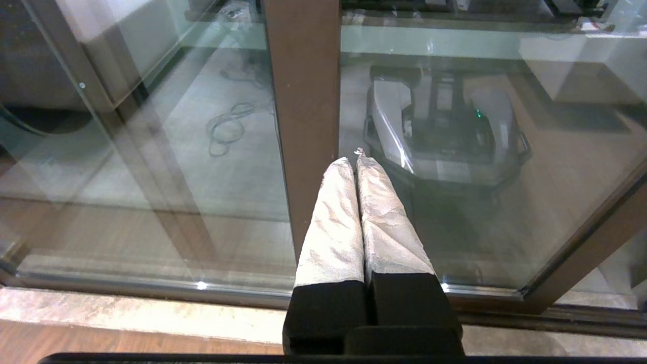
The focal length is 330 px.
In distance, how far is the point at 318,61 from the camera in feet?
0.56

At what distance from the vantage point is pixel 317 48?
0.17 metres

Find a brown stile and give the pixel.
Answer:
(303, 100)
